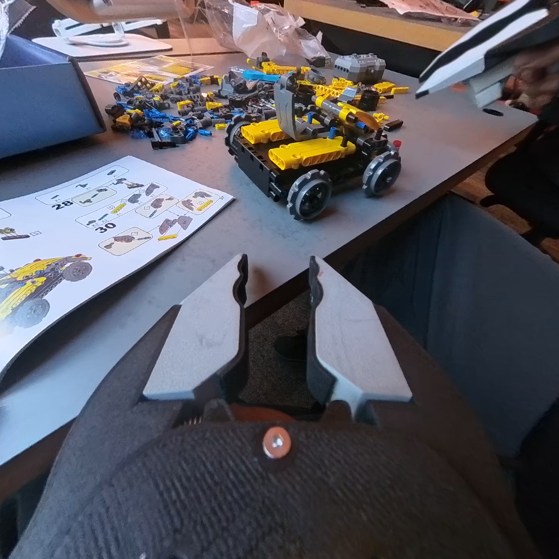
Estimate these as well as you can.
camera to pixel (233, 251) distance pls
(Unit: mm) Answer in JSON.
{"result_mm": 168}
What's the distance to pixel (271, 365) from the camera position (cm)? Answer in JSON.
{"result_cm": 79.0}
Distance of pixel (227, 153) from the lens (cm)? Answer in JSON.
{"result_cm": 25.4}
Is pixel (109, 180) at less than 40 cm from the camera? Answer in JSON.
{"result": true}
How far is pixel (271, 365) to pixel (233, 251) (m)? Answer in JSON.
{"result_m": 0.696}
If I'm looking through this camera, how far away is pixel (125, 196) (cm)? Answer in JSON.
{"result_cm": 19.2}
